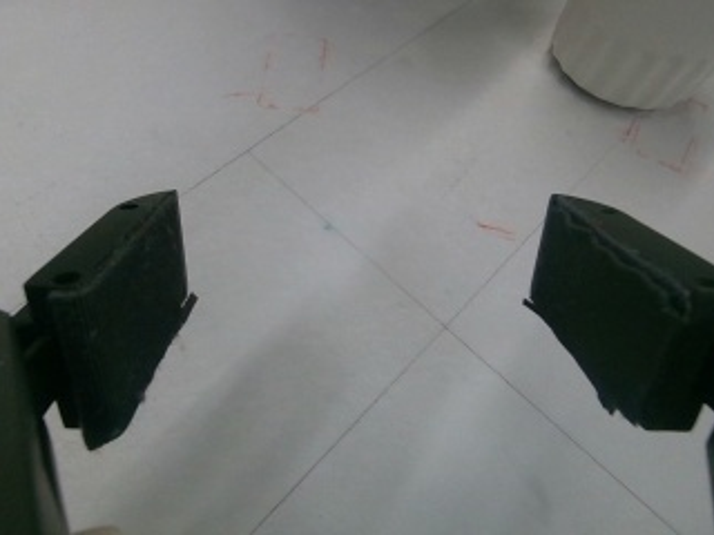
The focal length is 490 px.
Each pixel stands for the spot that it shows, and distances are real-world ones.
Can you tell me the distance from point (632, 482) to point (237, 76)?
0.621 feet

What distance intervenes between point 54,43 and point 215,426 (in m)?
0.168

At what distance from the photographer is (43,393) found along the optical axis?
0.230 feet

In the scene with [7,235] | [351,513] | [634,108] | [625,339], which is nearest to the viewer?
[625,339]

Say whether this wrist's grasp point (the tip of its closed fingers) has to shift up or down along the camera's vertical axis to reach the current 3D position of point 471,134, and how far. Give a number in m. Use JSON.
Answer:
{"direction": "up", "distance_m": 0.047}

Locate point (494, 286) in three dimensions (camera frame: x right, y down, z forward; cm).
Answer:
(4.4, 0.6, 15.9)

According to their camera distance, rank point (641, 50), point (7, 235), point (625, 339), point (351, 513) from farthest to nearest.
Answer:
1. point (641, 50)
2. point (7, 235)
3. point (351, 513)
4. point (625, 339)

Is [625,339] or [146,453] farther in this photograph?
[146,453]

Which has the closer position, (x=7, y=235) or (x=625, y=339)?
(x=625, y=339)

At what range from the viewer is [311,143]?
17.8 cm

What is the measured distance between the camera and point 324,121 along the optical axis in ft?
0.604

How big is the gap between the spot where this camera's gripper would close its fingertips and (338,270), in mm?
48

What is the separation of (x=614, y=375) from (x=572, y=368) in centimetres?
7.0

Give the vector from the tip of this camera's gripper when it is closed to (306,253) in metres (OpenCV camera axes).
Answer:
(-0.015, 0.000, 0.049)

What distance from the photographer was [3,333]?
0.215 feet

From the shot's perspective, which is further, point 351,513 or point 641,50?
point 641,50

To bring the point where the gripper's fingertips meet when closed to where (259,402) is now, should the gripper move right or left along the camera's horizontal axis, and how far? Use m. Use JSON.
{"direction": "left", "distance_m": 0.025}

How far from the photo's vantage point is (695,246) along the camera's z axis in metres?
0.174

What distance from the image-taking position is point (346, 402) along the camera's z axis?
5.35 inches

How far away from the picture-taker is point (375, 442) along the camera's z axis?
0.431ft

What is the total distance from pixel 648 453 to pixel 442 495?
0.061 meters

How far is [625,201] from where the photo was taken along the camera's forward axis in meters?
0.181

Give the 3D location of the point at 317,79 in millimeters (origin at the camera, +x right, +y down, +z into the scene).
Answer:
(-16, -76, 194)

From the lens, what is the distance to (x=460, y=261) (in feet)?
0.532

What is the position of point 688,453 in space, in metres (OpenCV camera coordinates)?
(0.093, 0.052, 0.141)

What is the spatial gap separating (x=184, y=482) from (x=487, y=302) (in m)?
0.102

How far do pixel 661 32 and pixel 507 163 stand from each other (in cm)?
6.4
